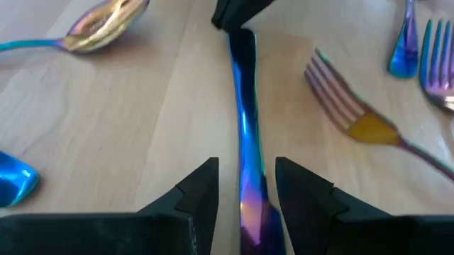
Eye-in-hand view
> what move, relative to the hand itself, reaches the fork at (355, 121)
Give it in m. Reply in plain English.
Travel 0.057 meters to the right, 0.018 meters up and 0.019 meters forward.
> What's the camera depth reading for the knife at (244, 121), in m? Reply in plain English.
It's 0.124 meters away.
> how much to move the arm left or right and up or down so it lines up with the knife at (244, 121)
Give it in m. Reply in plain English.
That's 0.002 meters to the left and 0.017 meters up.
